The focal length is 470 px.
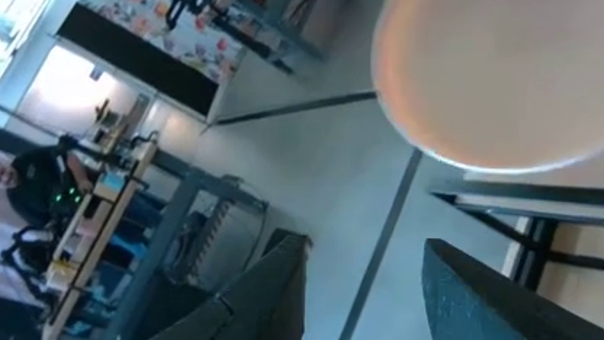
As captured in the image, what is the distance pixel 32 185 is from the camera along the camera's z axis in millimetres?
3261

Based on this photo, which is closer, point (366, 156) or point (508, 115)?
point (508, 115)

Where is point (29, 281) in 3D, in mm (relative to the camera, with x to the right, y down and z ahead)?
(-1768, 725, 3124)

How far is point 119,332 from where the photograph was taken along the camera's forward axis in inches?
106.27

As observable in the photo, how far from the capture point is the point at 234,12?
3.737 metres

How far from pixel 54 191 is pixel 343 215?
81.36 inches

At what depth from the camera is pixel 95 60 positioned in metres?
4.461

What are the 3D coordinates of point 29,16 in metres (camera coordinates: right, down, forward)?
(-2.293, -1.294, 4.089)

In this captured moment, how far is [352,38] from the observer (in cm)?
349.0

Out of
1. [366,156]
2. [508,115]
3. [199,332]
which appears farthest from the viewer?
[366,156]

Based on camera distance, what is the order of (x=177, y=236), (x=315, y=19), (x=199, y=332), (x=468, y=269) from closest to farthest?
(x=199, y=332) → (x=468, y=269) → (x=177, y=236) → (x=315, y=19)

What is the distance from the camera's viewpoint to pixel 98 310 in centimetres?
297.0

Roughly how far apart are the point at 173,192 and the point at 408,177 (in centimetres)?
161.8

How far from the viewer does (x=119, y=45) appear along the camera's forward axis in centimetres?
448.6

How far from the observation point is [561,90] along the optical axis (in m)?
0.246

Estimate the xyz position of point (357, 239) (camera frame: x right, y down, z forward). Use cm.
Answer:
(27.1, 33.0, 223.8)

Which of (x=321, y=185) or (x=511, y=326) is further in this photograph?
(x=321, y=185)

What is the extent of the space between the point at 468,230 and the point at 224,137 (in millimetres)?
3530

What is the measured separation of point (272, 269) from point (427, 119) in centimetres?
22.0

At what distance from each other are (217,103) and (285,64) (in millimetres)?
1164

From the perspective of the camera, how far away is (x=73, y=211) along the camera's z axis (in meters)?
3.155

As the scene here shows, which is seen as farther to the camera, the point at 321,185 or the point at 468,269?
the point at 321,185

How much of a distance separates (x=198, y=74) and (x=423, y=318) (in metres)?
3.696
